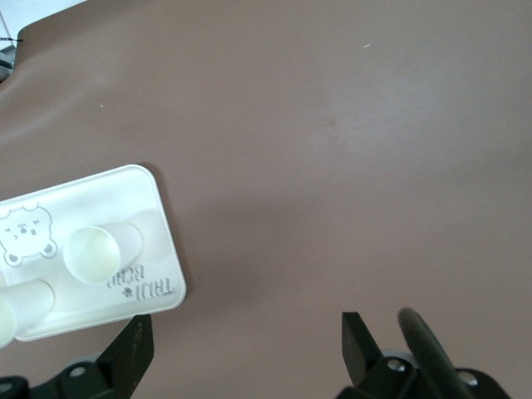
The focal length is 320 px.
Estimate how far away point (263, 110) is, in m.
0.446
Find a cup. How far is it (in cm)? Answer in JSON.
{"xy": [96, 251], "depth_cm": 43.2}
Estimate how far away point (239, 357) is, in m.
0.483
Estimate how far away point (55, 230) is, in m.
0.494
